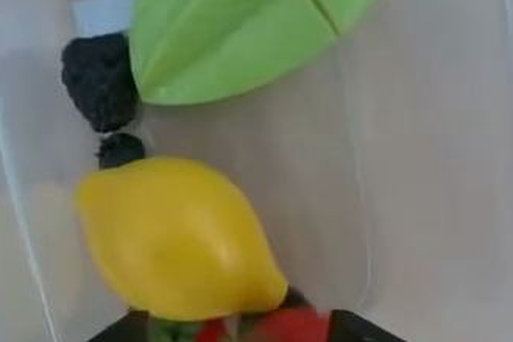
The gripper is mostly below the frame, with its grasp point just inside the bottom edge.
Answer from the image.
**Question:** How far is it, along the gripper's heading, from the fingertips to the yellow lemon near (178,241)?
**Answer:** 16mm

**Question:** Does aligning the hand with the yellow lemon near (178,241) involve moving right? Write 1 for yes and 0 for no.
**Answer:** 0

